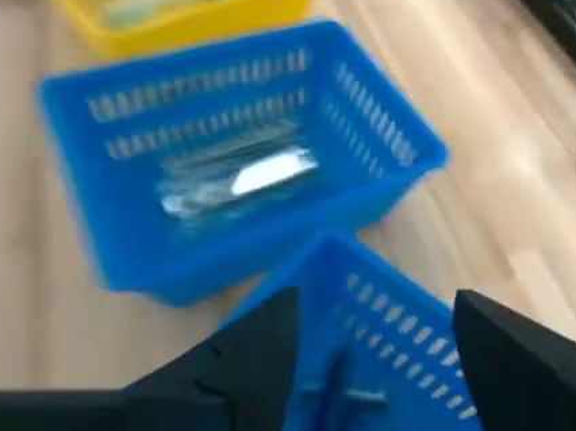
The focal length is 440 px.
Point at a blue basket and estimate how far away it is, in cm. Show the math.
Location: (141, 111)
Endpoints: (77, 205), (399, 92)
Apparent span = √((399 - 77)² + (205 - 92)²) = 341 px
Actual span ≈ 15.2 cm
Depth = focal length · actual span / apparent span = 440 · 15.2 / 341 = 19.6 cm
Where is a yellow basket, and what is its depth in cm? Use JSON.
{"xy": [271, 6], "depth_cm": 26.7}
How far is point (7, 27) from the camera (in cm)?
27.5
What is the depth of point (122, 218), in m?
0.191
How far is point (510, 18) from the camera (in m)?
0.378
